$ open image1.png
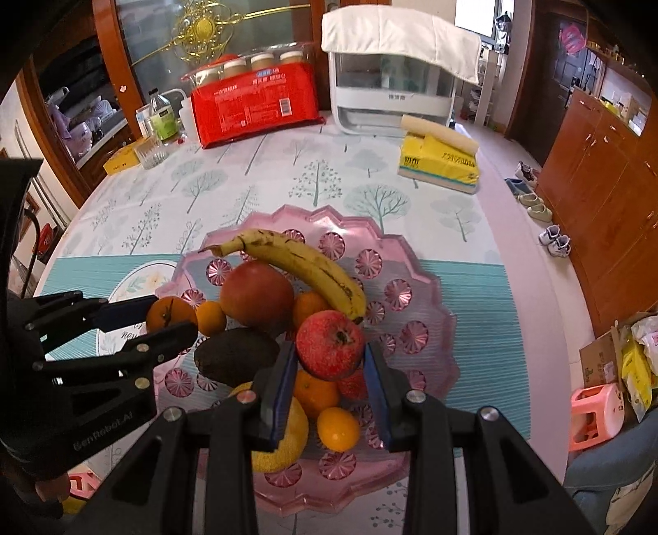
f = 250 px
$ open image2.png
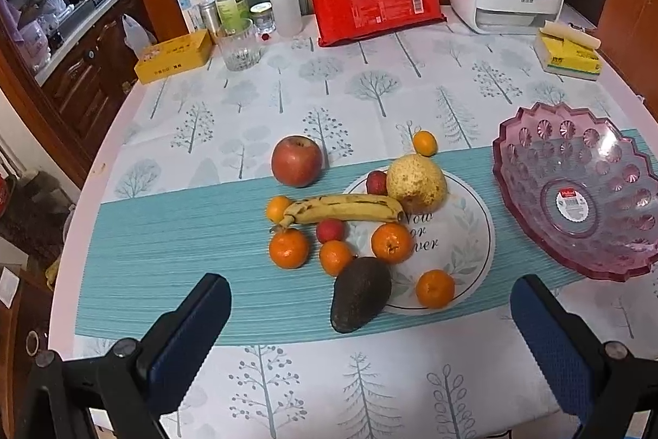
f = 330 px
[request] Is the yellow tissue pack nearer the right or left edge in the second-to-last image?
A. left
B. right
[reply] B
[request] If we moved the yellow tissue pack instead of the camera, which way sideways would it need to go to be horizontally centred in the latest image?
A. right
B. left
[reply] B
